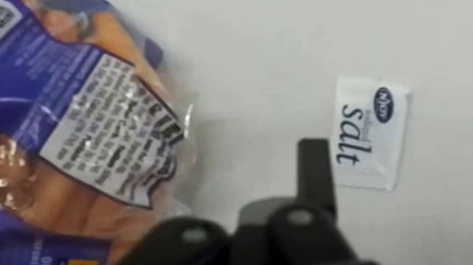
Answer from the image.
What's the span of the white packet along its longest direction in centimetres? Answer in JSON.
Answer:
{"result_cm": 3.8}
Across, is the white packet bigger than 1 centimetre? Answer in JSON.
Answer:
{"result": true}
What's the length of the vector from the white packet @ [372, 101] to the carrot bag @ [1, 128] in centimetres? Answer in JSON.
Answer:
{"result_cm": 12.0}
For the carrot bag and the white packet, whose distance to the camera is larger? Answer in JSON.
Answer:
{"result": "white packet"}
